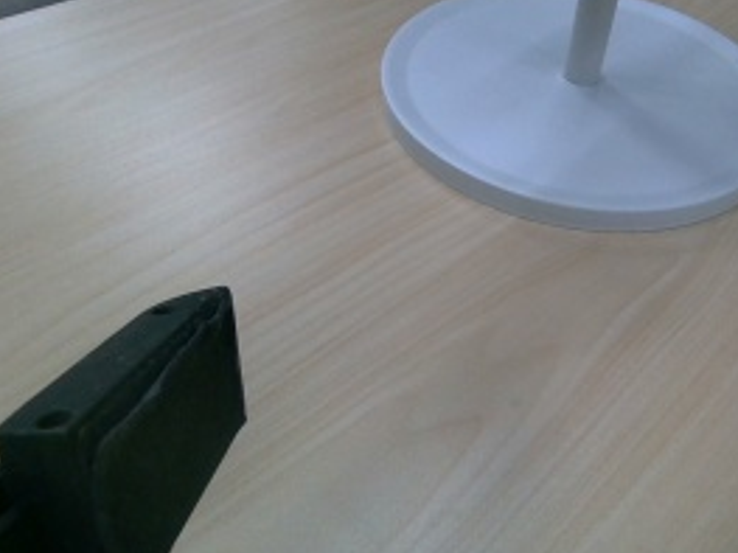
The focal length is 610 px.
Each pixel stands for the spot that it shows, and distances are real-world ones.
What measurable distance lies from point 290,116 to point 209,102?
4.3 centimetres

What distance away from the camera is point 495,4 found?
0.351 meters

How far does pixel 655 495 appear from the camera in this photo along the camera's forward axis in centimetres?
17.4

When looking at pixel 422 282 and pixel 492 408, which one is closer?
pixel 492 408

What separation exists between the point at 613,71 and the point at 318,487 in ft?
0.829

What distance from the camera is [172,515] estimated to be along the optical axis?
77mm

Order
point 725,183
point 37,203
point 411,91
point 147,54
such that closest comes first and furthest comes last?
point 725,183 → point 37,203 → point 411,91 → point 147,54

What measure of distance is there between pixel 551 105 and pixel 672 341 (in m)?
0.135

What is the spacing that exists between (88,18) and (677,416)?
0.376 metres

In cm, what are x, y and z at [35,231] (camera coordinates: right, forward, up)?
(-13.1, 26.0, 1.8)

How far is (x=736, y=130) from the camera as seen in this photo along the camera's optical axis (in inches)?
10.56

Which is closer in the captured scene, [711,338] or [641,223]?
[711,338]

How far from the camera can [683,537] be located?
166 millimetres

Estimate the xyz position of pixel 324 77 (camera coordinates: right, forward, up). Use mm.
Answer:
(-22, 326, 106)

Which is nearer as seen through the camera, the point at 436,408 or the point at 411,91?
the point at 436,408

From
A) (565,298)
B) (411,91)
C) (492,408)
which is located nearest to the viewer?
(492,408)

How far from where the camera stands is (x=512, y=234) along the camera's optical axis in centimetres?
24.7

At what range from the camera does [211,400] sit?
0.285ft

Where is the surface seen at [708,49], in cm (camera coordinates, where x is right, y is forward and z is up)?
(19.0, 31.6, 12.8)

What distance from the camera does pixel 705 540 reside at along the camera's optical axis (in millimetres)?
165

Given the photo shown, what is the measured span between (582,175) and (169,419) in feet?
0.721

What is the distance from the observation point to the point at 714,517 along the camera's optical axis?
0.553 feet

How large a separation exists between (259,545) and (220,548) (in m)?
0.011
